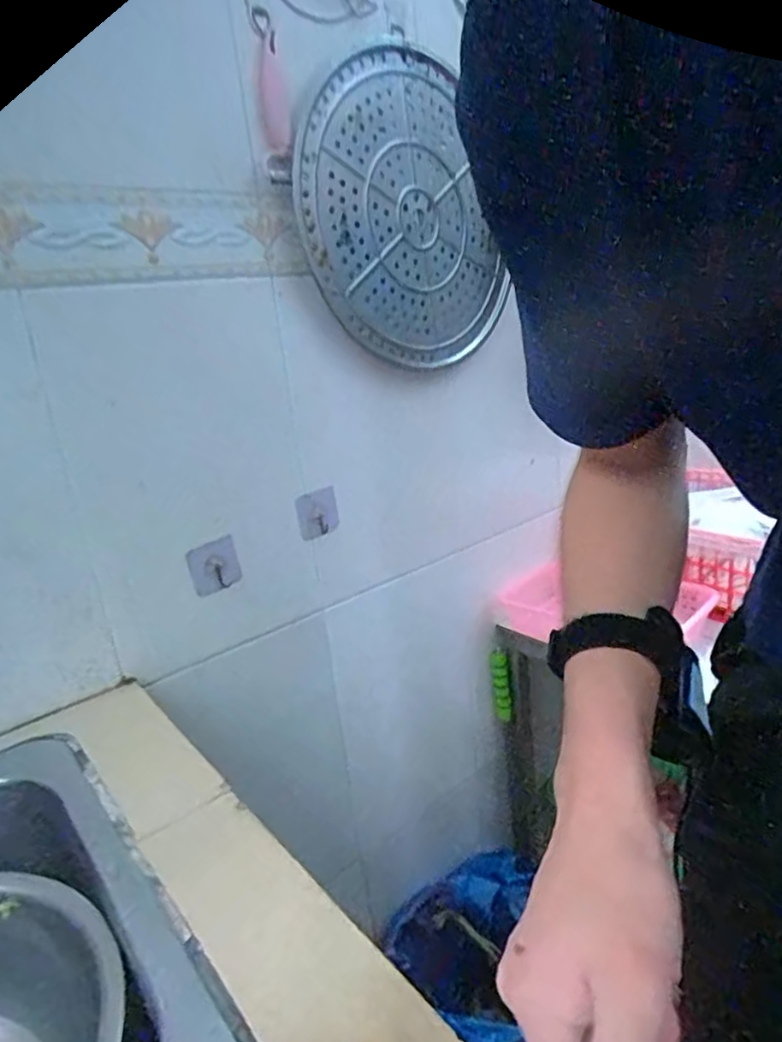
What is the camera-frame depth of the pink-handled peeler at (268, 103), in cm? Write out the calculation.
Opposite edges: (262, 7), (283, 185)
True size across the line of sight: about 18.5 cm
Size in the image = sqrt((283 - 262)^2 + (185 - 7)^2) = 179 px
Focal length: about 640 px
Distance = focal length * true size / size in the image = 640 * 18.5 / 179 = 66.1 cm
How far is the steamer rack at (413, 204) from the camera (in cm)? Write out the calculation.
Opposite edges: (349, 55), (434, 370)
True size across the line of sight: about 40.2 cm
Size in the image = sqrt((434 - 349)^2 + (370 - 55)^2) = 326 px
Distance = focal length * true size / size in the image = 640 * 40.2 / 326 = 78.9 cm
